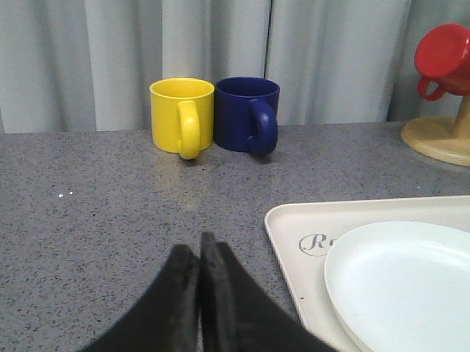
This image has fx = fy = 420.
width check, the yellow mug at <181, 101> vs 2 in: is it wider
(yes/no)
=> Yes.
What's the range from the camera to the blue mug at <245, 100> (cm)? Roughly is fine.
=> 54 cm.
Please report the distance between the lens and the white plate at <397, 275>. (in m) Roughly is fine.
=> 0.36 m.
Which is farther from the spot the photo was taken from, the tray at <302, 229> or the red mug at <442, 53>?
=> The red mug.
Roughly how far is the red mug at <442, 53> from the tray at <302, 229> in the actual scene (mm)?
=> 276 mm.
